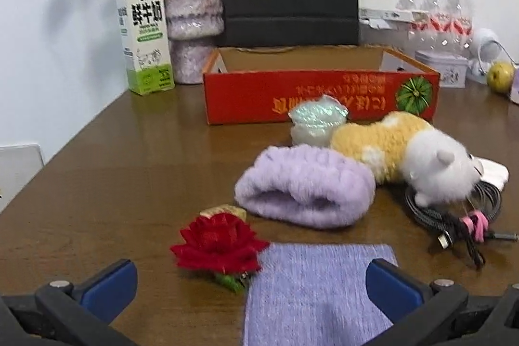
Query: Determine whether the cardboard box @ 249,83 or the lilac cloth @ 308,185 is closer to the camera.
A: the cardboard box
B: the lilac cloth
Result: B: the lilac cloth
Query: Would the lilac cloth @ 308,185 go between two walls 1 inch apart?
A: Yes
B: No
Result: B: No
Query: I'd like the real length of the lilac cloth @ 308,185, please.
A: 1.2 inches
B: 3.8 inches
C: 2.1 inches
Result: B: 3.8 inches
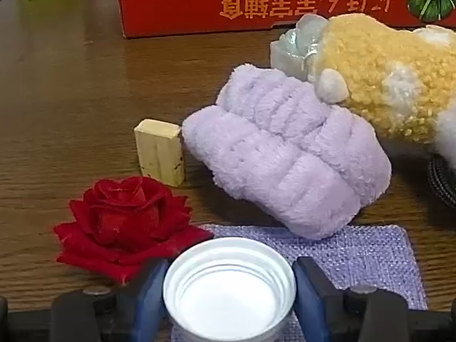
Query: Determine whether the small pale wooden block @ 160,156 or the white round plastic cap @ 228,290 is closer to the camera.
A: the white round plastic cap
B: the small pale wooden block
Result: A: the white round plastic cap
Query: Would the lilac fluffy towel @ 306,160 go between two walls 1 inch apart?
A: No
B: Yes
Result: A: No
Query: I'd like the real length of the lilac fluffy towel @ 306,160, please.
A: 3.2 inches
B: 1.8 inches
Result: A: 3.2 inches
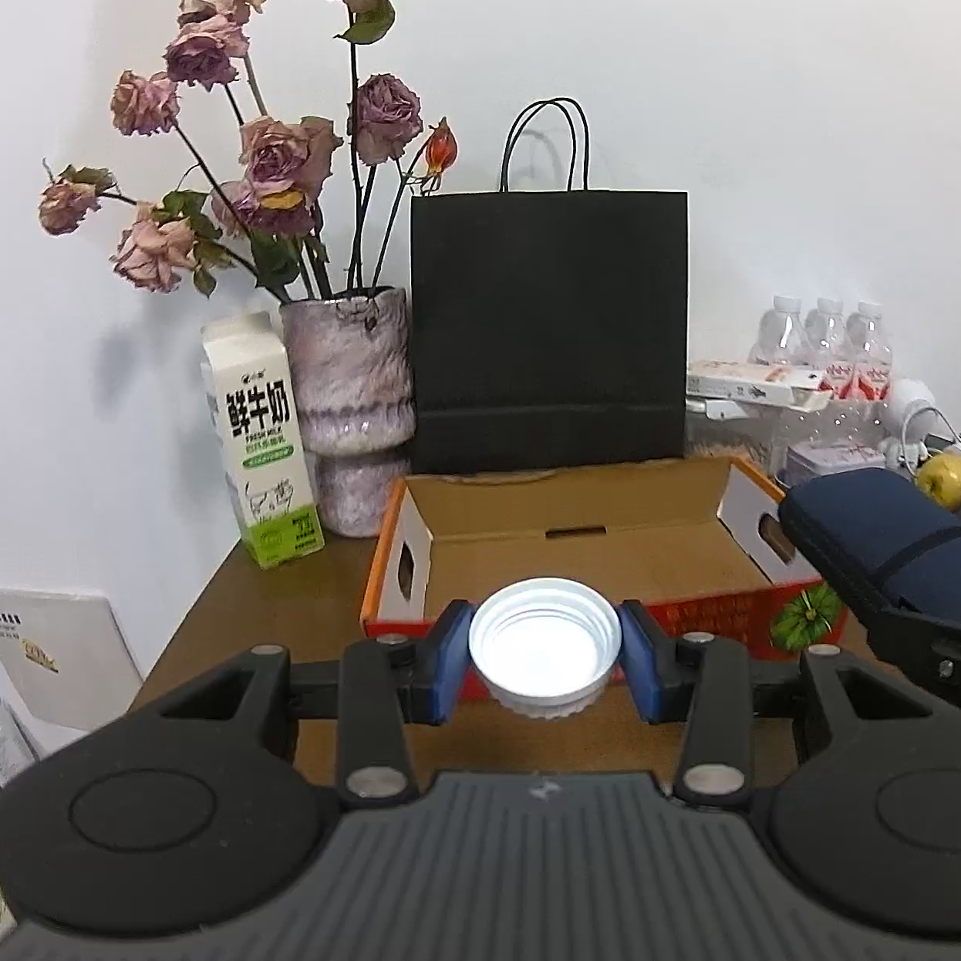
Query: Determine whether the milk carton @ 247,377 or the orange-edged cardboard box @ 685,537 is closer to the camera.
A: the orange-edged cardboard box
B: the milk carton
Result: B: the milk carton
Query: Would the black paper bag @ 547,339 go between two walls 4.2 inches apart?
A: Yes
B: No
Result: B: No
